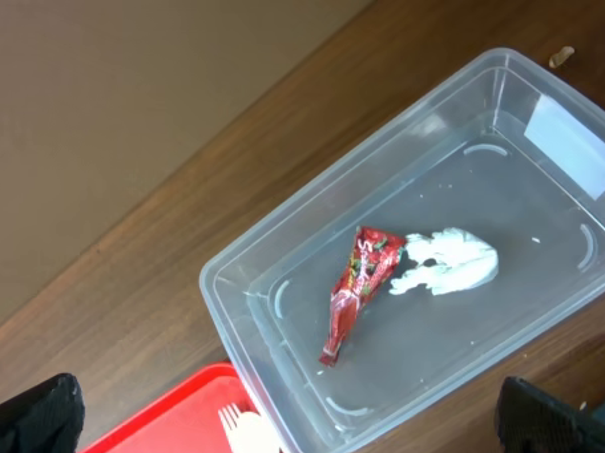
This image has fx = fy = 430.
The gripper's remaining advance to be level with the red wrapper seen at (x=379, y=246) is 0.293m.
To line up with the red wrapper, the gripper must shift right.
Seen from the wrist camera, the white tissue is offset from the fingertips by 0.148m to the right.
Along where the gripper points, the separation between its tips and the white tissue is 0.254m.
